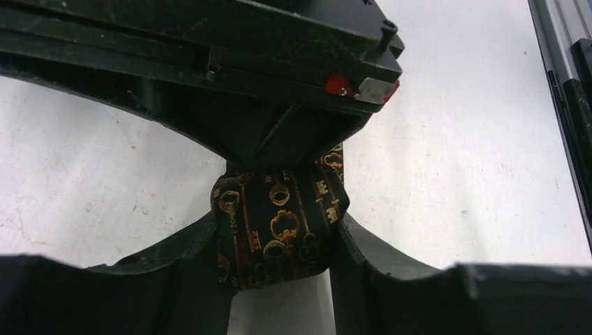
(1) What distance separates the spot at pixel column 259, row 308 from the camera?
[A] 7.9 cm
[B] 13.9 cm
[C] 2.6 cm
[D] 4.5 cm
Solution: B
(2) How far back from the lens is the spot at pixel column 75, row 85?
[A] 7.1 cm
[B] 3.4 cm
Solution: A
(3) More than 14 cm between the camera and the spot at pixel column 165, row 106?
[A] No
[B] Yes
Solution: A
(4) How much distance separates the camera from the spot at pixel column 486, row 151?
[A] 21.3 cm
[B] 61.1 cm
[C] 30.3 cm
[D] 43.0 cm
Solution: A
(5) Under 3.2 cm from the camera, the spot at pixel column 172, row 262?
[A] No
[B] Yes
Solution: A
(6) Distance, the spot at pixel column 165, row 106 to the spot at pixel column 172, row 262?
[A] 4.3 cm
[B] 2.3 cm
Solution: A
